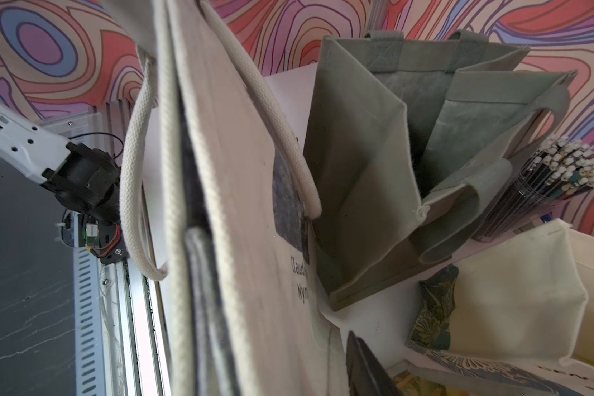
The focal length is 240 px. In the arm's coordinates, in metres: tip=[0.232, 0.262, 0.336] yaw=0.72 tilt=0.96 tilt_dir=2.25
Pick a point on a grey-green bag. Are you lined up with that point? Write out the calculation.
Grey-green bag: pixel (381, 105)
Going straight down, the gripper lands at: (285, 354)
Gap right in the picture ≈ 0.074 m
Gap up in the picture ≈ 0.183 m
Picture right, in the arm's axes = (cos(yaw), sin(yaw)) = (cos(0.72), sin(0.72)) = (0.752, 0.659)
Picture up, in the arm's axes = (-sin(yaw), cos(yaw)) = (-0.659, 0.752)
Move = gap right × picture right + gap up × picture up = 0.074 × (0.752, 0.659) + 0.183 × (-0.659, 0.752) = (-0.065, 0.186) m
Target = tip + move = (0.232, 0.262) + (-0.065, 0.186) = (0.167, 0.448) m
Length of the move = √((-0.065)² + 0.186²) = 0.197 m
Lined up (within 0.02 m)? 0.197 ≥ 0.02, so no
